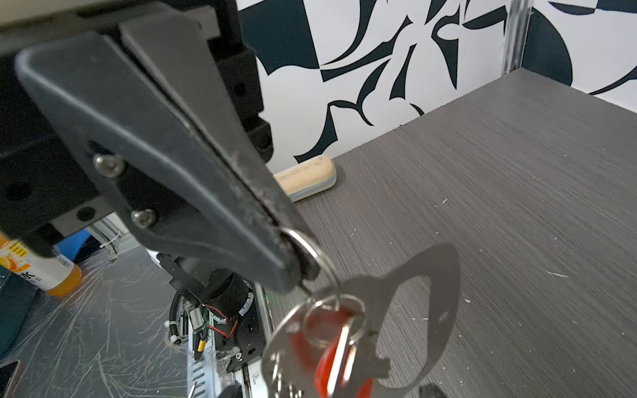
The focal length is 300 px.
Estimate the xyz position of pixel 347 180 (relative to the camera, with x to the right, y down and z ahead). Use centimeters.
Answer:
(5.9, -3.2, 61.9)

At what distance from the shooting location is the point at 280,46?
612 mm

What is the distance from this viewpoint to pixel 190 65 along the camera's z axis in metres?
0.088

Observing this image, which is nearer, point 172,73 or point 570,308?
point 172,73

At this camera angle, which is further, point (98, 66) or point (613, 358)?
point (613, 358)

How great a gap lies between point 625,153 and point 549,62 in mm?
301

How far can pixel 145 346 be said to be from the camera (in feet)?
1.548

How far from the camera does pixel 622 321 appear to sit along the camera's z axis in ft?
1.022

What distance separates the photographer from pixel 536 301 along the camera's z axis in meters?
0.352

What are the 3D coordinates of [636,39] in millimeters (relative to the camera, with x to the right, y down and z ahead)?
(549, -255, 518)

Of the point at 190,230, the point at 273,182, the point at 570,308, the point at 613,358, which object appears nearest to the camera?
the point at 273,182

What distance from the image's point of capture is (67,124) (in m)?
0.081

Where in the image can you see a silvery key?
[341,364]

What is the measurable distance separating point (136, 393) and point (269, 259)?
0.493m

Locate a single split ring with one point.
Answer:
[323, 257]

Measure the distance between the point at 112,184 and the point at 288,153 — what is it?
25.57 inches

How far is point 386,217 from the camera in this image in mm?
518

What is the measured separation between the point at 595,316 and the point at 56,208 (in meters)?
0.476

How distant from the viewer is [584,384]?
11.13 inches
